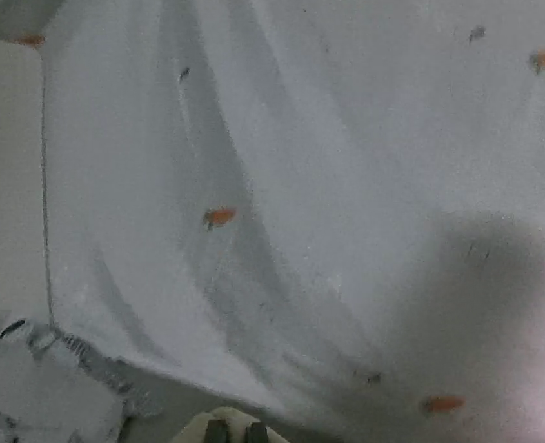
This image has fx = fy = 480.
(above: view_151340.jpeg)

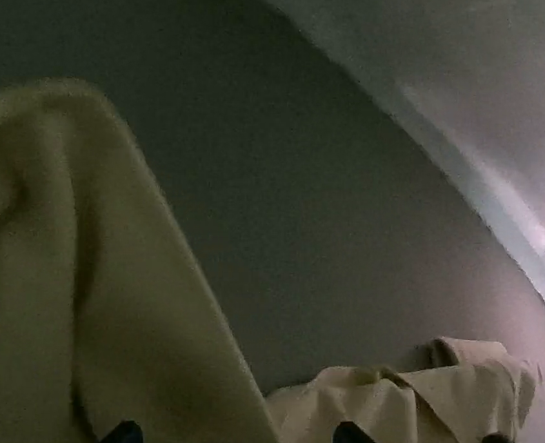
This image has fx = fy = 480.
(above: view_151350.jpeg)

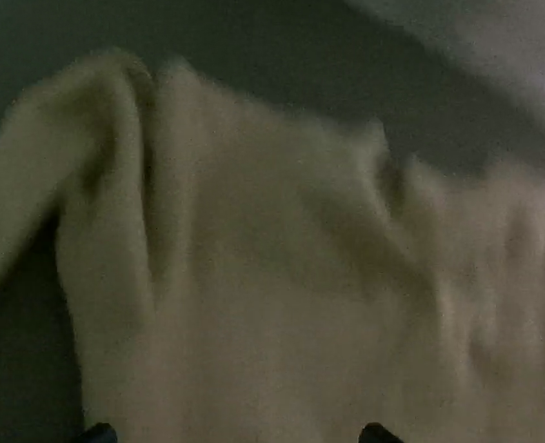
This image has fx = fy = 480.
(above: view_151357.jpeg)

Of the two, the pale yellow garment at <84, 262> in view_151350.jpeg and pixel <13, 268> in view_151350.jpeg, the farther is the pale yellow garment at <84, 262> in view_151350.jpeg.
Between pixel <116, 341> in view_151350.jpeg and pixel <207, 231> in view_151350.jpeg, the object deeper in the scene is pixel <207, 231> in view_151350.jpeg.
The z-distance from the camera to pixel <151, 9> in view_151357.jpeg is 30 cm.
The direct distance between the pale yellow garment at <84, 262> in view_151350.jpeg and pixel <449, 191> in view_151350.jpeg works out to 37 cm.
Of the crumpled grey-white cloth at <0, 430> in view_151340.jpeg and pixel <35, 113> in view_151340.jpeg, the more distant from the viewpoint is pixel <35, 113> in view_151340.jpeg.
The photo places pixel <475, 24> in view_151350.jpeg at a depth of 36 cm.
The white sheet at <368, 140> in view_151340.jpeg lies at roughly 70 cm from the camera.
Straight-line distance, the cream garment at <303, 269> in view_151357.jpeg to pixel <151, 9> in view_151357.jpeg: 21 cm.
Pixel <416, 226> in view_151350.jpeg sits 36 cm from the camera.
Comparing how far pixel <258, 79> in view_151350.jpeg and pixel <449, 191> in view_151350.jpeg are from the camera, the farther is pixel <449, 191> in view_151350.jpeg.
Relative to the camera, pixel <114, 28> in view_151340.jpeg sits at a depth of 76 cm.
